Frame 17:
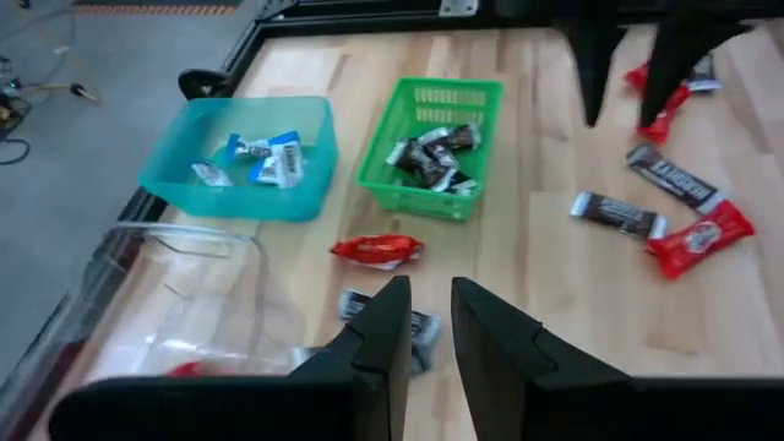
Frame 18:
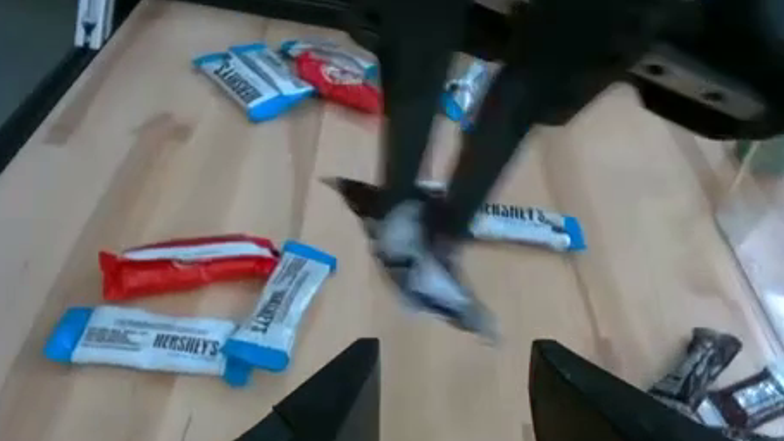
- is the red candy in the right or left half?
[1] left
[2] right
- 1
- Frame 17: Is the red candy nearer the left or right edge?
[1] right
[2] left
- 1
